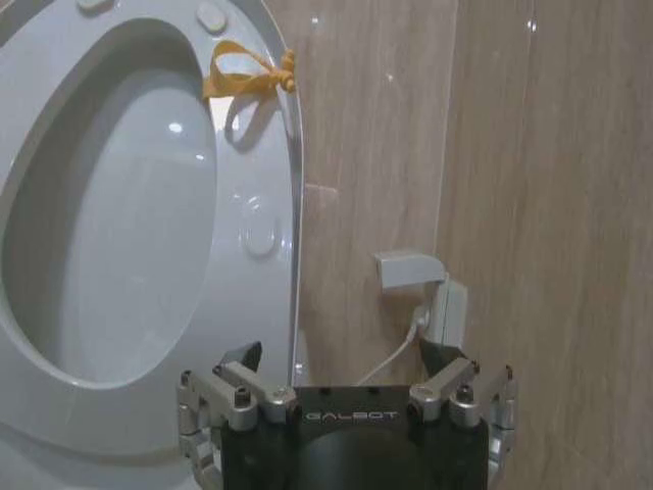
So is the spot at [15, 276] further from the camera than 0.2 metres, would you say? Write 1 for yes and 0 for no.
1
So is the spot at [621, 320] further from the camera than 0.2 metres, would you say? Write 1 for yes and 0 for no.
1
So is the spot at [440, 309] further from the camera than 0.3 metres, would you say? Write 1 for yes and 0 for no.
1
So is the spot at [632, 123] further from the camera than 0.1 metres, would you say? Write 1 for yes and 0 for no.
1
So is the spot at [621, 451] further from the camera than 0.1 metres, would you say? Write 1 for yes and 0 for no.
1
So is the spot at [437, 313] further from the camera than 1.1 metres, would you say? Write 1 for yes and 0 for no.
0
